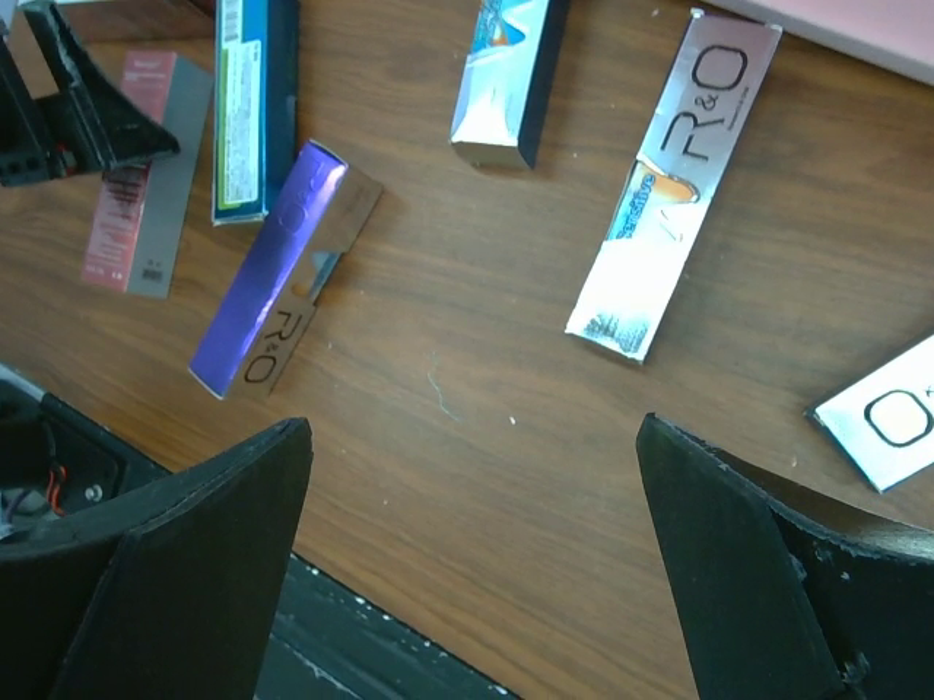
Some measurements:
- Vertically in the frame, which direction is the teal-blue carton at x=257, y=29 from the purple carton at x=326, y=203: down or up?
- Up.
- At a 21mm opening, is the purple carton at x=326, y=203 too wide for the gripper fingers? True or false?
- True.
- which way should the teal-blue carton at x=257, y=29 move sideways to be horizontally centered in the image? one word please.
- Right.
